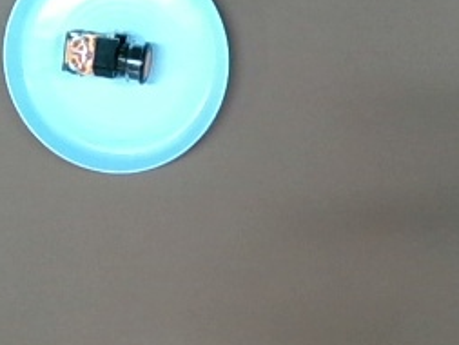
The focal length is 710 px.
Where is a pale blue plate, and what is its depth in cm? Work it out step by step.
Position in the image: (118, 128)
Endpoints: (4, 59), (227, 59)
Size in the image = 227 - 4 = 223 px
Actual size ~ 18.3 cm
Depth = focal length * actual size / size in the image = 710 * 18.3 / 223 = 58.3 cm
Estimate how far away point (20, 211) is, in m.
0.623
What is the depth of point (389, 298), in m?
0.634
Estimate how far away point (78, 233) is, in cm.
62.6
